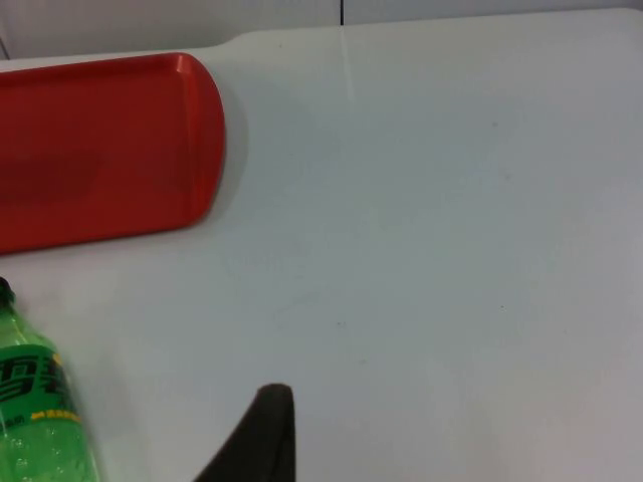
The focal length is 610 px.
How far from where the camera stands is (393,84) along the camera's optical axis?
65.6 centimetres

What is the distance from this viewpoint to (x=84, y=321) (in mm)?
470

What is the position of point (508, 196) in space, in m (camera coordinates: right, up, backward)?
(0.167, 0.055, -0.545)

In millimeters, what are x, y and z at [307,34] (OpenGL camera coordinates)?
(-15, 263, -722)

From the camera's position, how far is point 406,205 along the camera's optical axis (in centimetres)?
54.0

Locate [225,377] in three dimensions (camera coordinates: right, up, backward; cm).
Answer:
(-6.7, -8.5, -43.6)

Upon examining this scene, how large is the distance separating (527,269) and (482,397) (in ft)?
0.41

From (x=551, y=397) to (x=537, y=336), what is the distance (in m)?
0.05

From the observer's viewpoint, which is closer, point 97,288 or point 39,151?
point 97,288

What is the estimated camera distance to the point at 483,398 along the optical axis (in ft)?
1.38

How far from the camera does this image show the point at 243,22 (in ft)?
2.36

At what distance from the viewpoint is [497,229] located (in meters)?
0.52

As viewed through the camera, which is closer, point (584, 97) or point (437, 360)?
point (437, 360)

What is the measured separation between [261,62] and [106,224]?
0.897 feet

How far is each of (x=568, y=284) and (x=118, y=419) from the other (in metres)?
0.35

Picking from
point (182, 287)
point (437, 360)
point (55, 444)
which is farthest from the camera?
point (182, 287)

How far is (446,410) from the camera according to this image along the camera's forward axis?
0.42 m

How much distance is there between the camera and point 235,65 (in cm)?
68.5

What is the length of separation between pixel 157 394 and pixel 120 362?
41 mm

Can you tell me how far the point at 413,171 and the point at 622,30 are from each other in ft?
1.15

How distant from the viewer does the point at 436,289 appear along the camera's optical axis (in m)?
0.48

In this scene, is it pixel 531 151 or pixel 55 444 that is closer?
pixel 55 444

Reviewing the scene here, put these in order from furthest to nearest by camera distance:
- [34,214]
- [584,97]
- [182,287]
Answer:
[584,97] → [34,214] → [182,287]
